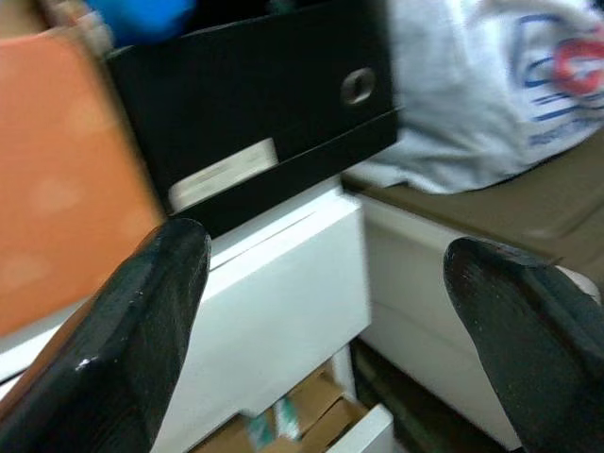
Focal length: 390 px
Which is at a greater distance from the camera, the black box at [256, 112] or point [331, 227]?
point [331, 227]
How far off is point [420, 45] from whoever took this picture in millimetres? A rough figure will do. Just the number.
371
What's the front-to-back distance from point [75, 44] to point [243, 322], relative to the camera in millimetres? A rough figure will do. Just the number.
120
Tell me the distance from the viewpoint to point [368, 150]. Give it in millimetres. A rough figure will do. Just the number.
324
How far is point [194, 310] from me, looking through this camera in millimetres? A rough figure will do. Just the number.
92
